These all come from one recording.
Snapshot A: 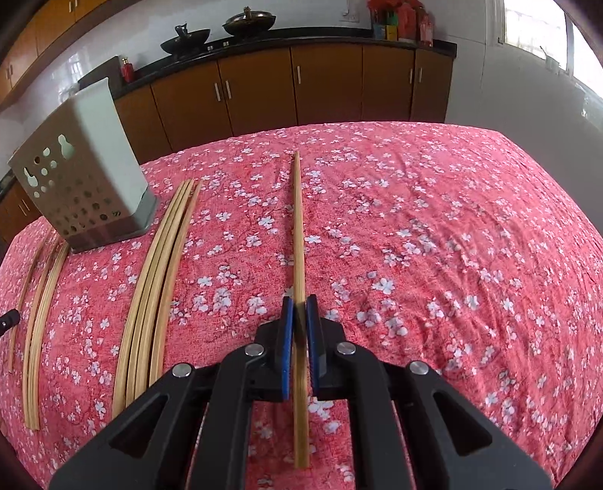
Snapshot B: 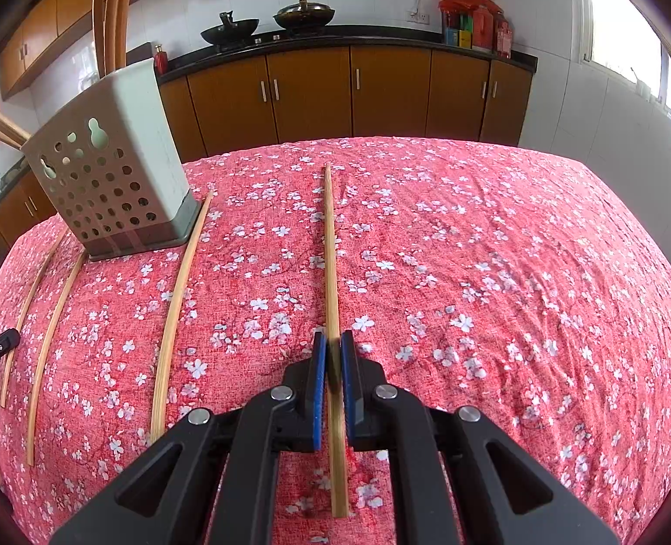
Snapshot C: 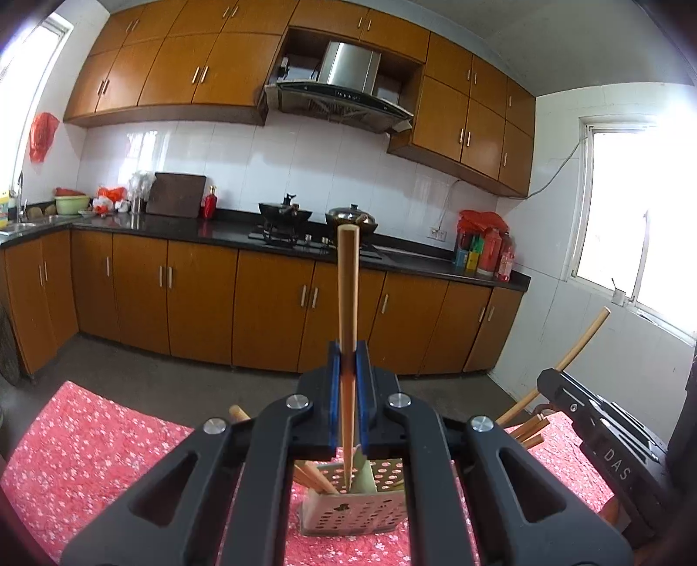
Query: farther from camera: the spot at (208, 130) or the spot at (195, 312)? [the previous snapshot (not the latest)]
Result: the spot at (208, 130)
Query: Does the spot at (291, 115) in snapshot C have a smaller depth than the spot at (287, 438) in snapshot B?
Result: no
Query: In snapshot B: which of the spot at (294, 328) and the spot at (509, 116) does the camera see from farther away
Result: the spot at (509, 116)
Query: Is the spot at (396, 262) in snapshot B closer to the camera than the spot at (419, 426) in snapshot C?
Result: no
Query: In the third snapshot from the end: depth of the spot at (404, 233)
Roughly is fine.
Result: roughly 16 cm
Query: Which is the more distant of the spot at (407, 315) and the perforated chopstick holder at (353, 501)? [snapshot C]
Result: the spot at (407, 315)
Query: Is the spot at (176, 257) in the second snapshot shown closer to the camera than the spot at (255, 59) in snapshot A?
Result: yes
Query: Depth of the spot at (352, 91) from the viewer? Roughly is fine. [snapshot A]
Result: roughly 115 cm
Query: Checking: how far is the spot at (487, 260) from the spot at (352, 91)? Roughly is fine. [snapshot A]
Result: roughly 137 cm
